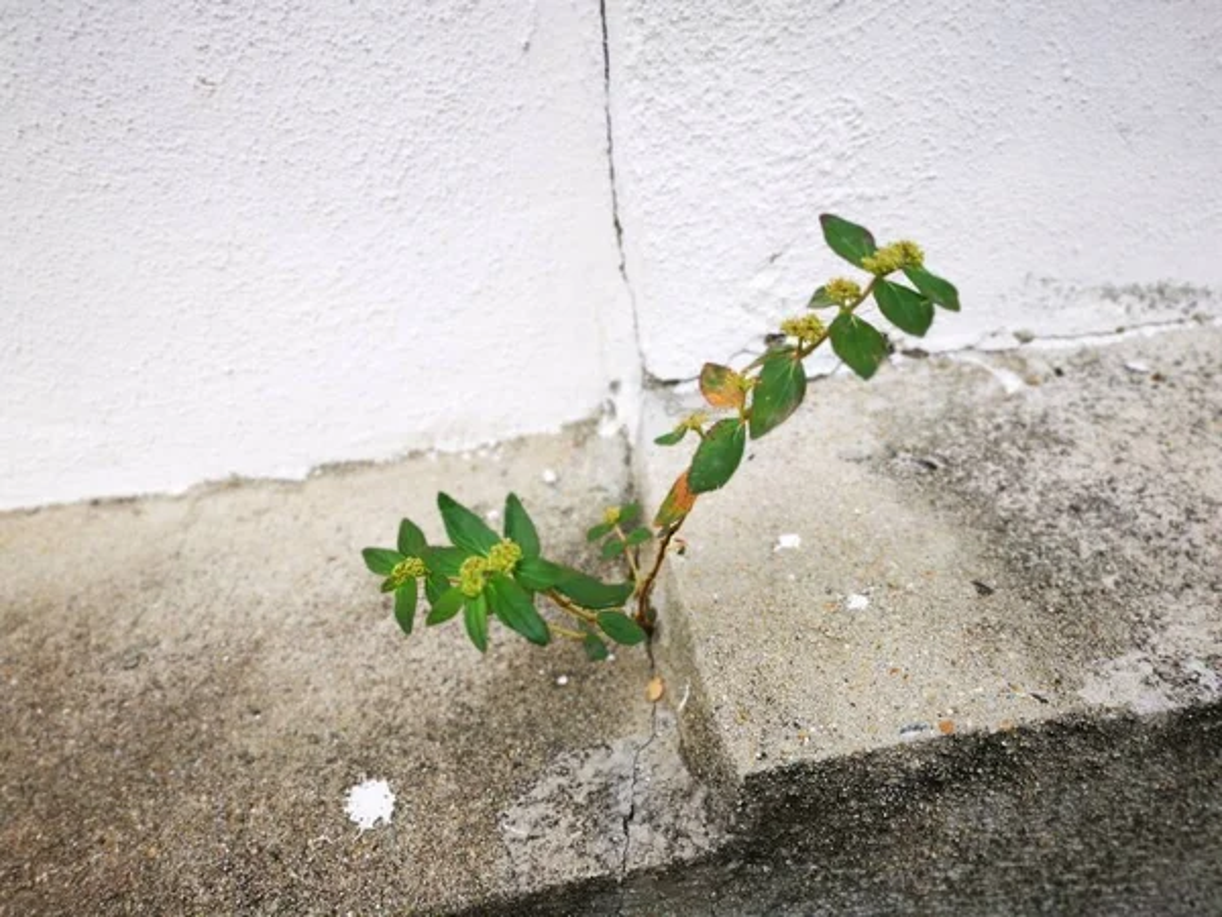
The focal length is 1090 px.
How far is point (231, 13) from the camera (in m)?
0.357
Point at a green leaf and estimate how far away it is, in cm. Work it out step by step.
Location: (776, 392)
Endpoints: (756, 439), (793, 351)
Size in pixels = √((793 - 756)² + (439 - 351)²) = 95 px
Physical size ≈ 2.5 cm
Depth = focal length · physical size / size in pixels = 1090 · 2.5 / 95 = 28.7 cm
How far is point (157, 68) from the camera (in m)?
0.365
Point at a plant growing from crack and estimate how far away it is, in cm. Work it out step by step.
Location: (713, 463)
Endpoints: (404, 630), (925, 272)
Size in pixels = √((925 - 404)² + (630 - 272)²) = 632 px
Physical size ≈ 17.1 cm
Depth = focal length · physical size / size in pixels = 1090 · 17.1 / 632 = 29.5 cm
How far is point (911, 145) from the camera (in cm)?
38.9
